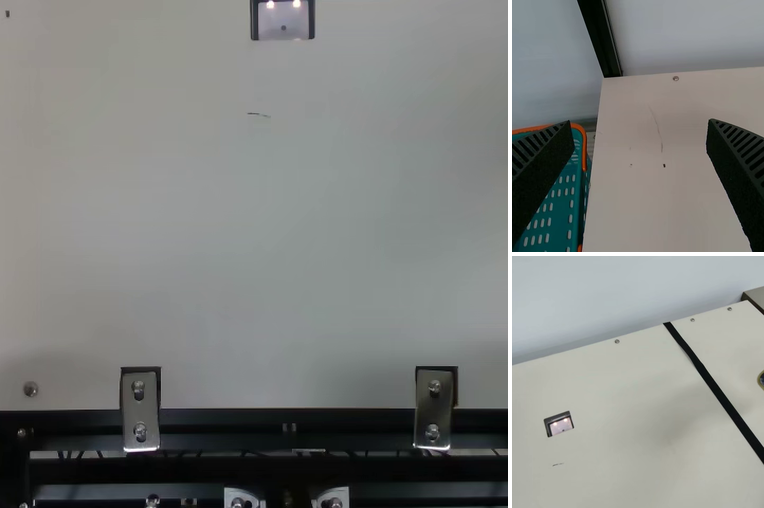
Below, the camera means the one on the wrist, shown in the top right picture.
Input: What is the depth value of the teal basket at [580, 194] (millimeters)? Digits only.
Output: 372
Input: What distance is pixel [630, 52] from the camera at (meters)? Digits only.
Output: 0.480
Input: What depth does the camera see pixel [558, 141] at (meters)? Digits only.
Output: 0.113
